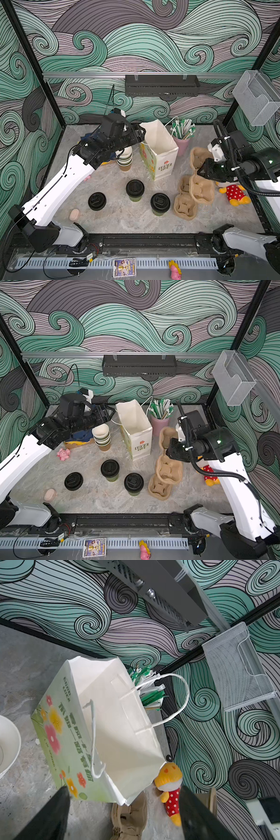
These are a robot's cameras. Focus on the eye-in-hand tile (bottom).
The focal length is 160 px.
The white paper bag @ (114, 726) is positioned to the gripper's left.
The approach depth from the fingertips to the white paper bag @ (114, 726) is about 21.6 cm.
